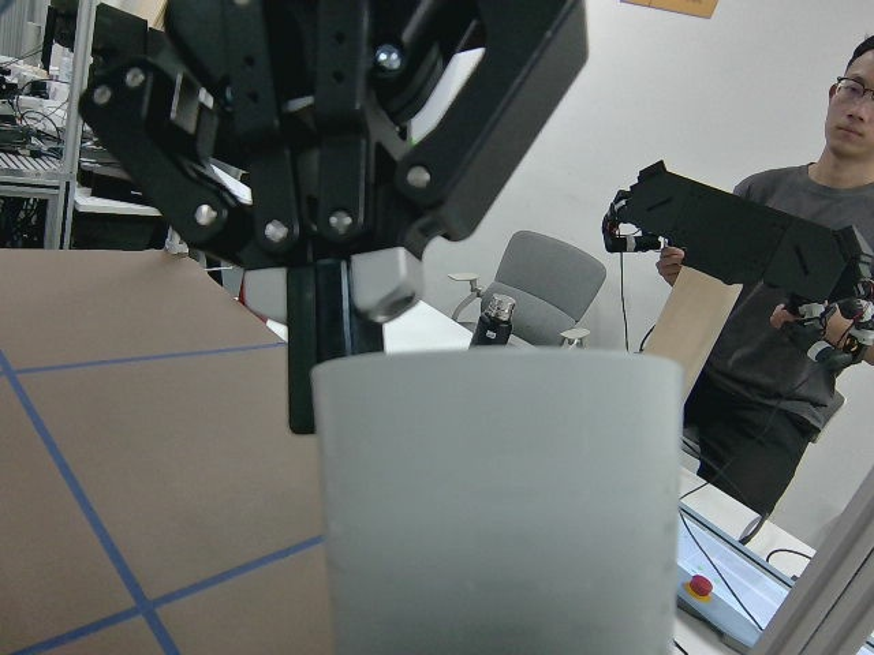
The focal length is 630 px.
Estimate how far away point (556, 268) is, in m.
2.613
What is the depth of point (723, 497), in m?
1.258
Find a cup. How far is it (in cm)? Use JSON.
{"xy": [492, 506], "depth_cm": 9.5}
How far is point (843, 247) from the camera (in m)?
1.060
